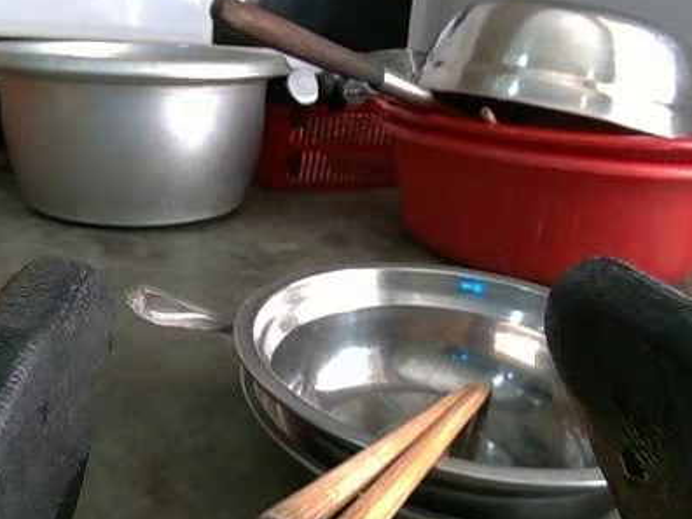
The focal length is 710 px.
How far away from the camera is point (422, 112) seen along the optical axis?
474 millimetres

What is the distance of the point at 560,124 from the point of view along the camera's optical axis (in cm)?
44.5

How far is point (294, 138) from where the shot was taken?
637 millimetres

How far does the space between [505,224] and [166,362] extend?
9.51 inches

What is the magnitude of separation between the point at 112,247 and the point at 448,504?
1.076 feet

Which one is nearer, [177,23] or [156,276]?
[156,276]

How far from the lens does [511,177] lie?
444 millimetres

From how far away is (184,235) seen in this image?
505mm

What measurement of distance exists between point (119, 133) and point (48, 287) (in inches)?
15.94

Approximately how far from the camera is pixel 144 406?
28.8cm

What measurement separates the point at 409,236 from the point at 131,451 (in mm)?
335

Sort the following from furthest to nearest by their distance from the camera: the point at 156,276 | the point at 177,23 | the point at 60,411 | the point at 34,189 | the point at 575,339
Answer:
1. the point at 177,23
2. the point at 34,189
3. the point at 156,276
4. the point at 575,339
5. the point at 60,411

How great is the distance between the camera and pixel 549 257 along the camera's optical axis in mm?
466

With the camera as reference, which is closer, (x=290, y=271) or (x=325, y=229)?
(x=290, y=271)

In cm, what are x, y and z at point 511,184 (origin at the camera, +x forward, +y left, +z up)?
(44.7, -10.0, 4.7)

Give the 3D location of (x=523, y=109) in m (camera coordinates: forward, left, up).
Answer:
(0.459, -0.111, 0.096)

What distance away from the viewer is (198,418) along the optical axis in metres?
0.284
